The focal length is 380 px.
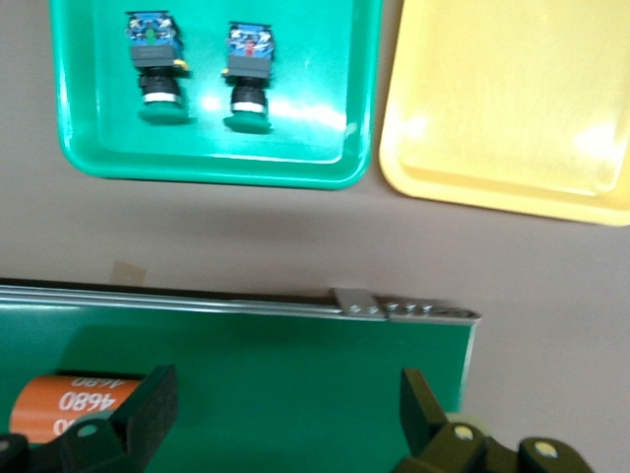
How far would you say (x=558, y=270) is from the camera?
0.381m

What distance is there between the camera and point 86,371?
0.291 metres

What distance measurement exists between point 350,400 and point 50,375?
9.22 inches

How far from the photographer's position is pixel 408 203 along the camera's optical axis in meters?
0.356

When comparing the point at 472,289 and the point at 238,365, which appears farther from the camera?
the point at 472,289

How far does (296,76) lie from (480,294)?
0.891 feet

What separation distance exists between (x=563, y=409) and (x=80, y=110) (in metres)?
0.556

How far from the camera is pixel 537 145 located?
1.156ft

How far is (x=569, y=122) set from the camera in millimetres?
350

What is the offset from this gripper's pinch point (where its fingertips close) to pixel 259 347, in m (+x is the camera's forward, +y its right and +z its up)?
(0.135, -0.035, -0.026)

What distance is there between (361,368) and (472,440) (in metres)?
0.215

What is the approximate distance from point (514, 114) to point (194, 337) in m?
0.338

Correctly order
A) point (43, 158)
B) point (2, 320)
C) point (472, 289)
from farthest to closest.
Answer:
point (472, 289) > point (43, 158) > point (2, 320)

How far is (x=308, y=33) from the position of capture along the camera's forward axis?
1.056 feet

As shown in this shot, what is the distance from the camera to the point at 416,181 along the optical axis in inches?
12.83

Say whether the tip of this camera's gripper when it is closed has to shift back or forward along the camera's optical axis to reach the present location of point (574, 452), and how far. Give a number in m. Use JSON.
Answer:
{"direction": "back", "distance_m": 0.068}

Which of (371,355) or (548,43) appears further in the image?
(548,43)

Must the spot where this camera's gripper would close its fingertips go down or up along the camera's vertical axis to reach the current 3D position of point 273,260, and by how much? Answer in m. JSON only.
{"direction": "up", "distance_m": 0.039}

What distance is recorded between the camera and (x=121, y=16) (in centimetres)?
31.0

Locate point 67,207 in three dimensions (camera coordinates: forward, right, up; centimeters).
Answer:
(33.5, -22.2, 2.7)

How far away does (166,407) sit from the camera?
0.461ft

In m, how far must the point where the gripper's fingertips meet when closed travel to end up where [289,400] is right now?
0.162

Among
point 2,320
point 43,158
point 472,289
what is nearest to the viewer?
point 2,320

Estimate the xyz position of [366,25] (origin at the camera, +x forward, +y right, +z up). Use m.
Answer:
(0.305, 0.040, 0.171)

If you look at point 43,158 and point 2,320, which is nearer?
point 2,320

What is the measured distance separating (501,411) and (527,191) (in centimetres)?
23.7

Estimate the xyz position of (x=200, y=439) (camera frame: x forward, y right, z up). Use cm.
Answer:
(30.8, -9.6, -16.4)
